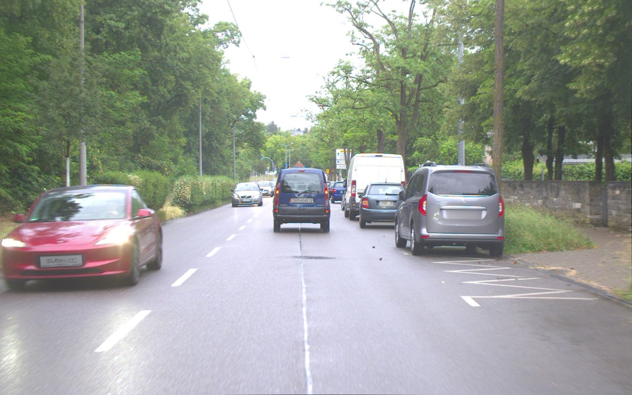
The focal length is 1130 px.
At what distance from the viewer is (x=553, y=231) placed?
23.2m

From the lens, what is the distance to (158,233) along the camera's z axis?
17456 mm

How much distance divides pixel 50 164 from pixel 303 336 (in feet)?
130

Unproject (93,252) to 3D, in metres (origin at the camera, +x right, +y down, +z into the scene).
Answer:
(-3.08, 0.82, 15.75)

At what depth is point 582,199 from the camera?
34235 millimetres

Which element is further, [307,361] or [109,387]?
[307,361]

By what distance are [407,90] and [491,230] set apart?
110 feet

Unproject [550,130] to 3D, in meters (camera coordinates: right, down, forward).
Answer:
(8.30, -2.18, 39.50)

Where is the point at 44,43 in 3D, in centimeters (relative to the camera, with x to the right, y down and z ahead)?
(-1126, -623, 4709)

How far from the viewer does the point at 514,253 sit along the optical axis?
894 inches

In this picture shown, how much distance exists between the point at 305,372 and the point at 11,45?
38.4 m

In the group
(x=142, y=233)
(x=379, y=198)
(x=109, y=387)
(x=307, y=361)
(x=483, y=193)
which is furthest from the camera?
(x=379, y=198)

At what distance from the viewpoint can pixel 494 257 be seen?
878 inches

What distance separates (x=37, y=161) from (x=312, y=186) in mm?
19832

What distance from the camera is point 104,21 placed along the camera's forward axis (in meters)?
65.3

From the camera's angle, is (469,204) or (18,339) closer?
(18,339)

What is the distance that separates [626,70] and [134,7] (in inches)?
1689

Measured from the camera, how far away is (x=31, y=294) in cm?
1537

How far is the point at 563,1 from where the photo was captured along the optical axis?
29.8 metres

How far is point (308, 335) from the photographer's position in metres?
11.0

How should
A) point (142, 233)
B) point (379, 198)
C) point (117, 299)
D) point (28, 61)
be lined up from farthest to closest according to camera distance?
1. point (28, 61)
2. point (379, 198)
3. point (142, 233)
4. point (117, 299)

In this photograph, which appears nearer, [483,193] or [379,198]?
[483,193]

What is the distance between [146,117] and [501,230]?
59.2 m
